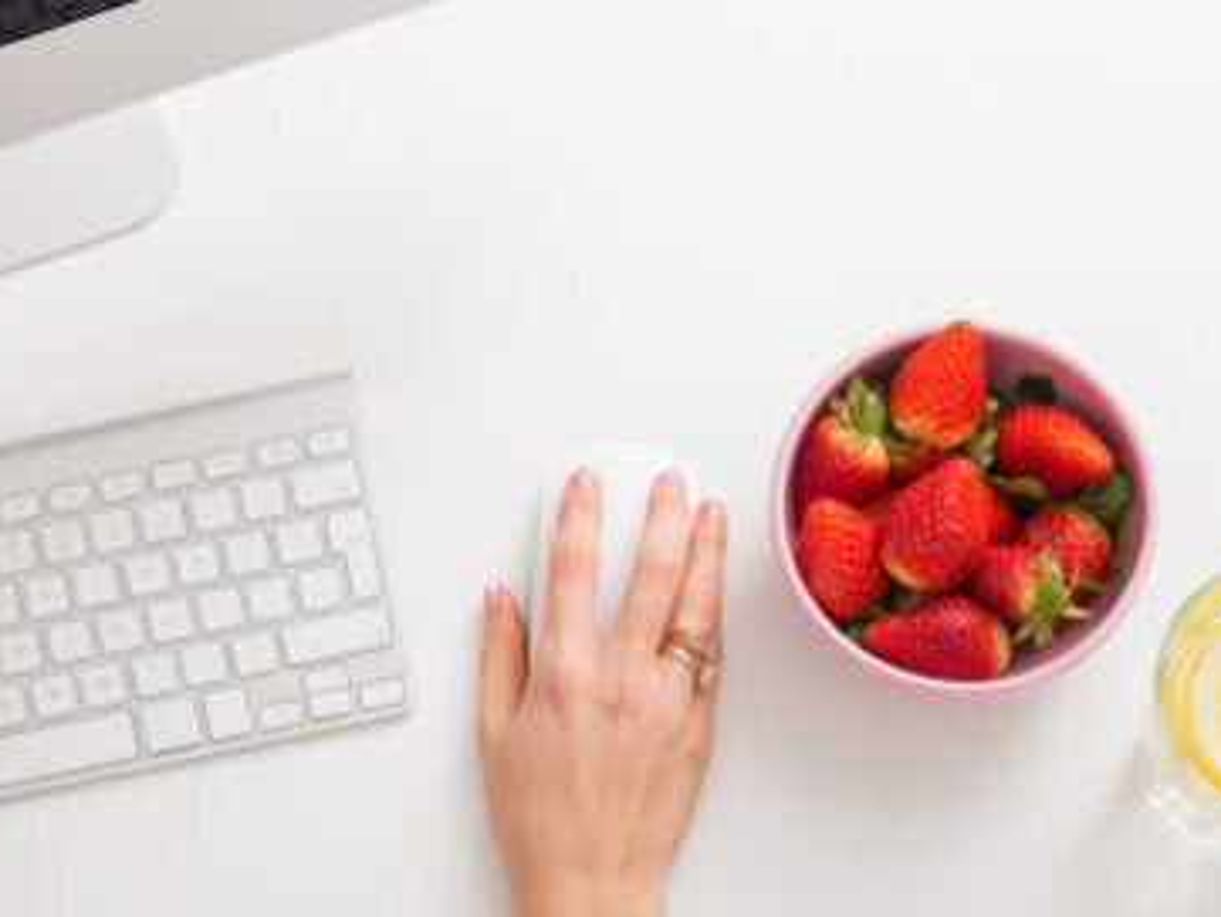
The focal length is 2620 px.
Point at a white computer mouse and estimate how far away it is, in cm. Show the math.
Pixel: (617, 522)
Opposite edges: (542, 631), (644, 444)
Span in pixels = √((644 - 542)² + (631 - 444)²) = 213 px
True span ≈ 7.6 cm
Depth = focal length × true span / span in pixels = 2620 × 7.6 / 213 = 93.5 cm
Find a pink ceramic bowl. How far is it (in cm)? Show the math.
Pixel: (1002, 380)
Opposite edges: (772, 488), (1151, 522)
Span in pixels = √((1151 - 772)² + (522 - 488)²) = 381 px
True span ≈ 12.8 cm
Depth = focal length × true span / span in pixels = 2620 × 12.8 / 381 = 88.0 cm
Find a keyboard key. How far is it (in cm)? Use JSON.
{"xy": [15, 759], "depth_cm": 93.6}
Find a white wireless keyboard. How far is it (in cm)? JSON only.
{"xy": [42, 600], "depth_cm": 93.8}
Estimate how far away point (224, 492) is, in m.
0.94
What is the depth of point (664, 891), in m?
0.93
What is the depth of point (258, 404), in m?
0.94
